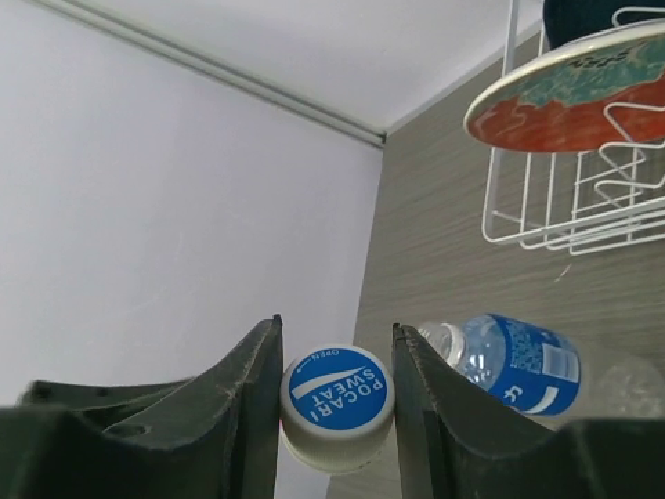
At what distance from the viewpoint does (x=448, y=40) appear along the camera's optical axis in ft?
2.54

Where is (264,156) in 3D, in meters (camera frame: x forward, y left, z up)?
(0.955, 0.117, 0.161)

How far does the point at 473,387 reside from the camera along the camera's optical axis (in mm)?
97

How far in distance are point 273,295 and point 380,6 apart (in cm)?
47.2

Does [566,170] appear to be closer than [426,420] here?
No

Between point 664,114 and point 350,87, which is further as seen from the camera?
point 350,87

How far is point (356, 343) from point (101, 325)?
38.5cm

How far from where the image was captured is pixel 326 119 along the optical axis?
1006mm

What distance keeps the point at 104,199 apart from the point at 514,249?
0.60 metres

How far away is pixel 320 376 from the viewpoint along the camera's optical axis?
13.6cm

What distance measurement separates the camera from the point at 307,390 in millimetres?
133

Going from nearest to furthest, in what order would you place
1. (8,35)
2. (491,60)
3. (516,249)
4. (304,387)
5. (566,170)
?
(304,387) → (566,170) → (516,249) → (491,60) → (8,35)

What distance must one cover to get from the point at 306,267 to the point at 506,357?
0.63 m

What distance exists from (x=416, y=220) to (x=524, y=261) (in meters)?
0.25

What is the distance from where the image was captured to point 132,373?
80.0 cm

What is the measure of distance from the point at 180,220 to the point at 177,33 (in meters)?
0.30

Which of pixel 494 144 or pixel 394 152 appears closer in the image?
pixel 494 144

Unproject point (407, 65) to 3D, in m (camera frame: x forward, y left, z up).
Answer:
(0.846, -0.116, 0.284)

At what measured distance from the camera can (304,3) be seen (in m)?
0.76

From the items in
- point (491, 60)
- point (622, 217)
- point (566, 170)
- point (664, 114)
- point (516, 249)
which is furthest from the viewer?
point (491, 60)

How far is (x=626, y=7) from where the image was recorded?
433 millimetres

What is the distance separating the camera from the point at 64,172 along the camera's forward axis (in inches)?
31.96

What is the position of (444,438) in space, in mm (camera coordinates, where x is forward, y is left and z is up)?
(78, -16, -28)
